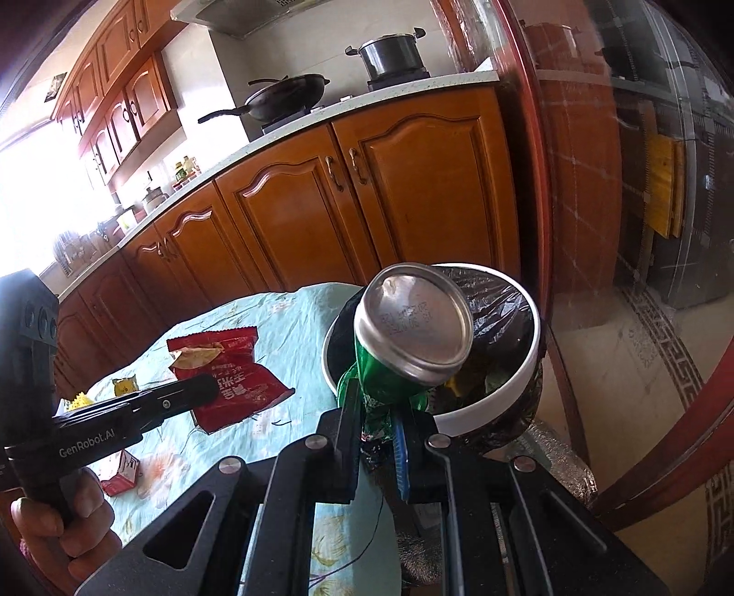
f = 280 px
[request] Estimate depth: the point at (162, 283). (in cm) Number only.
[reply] 114
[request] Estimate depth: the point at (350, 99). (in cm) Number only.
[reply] 56
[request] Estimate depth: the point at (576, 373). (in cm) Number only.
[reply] 54
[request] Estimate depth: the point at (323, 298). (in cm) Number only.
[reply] 41
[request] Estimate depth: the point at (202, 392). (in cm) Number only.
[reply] 14
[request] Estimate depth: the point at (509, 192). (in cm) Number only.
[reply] 67
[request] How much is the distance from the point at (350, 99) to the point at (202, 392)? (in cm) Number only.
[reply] 73
